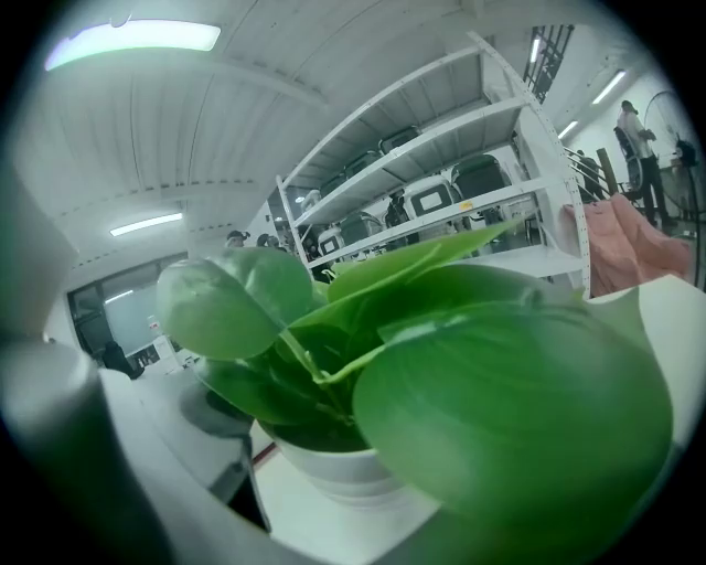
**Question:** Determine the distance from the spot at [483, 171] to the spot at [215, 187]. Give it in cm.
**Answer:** 332 cm.

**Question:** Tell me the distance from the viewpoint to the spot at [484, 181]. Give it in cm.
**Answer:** 66 cm.

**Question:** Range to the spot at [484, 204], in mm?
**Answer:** 618 mm.

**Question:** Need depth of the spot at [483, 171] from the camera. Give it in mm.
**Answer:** 644 mm.

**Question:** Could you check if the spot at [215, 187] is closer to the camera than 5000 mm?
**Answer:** Yes.

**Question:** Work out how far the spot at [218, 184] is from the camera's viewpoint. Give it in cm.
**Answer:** 203 cm.

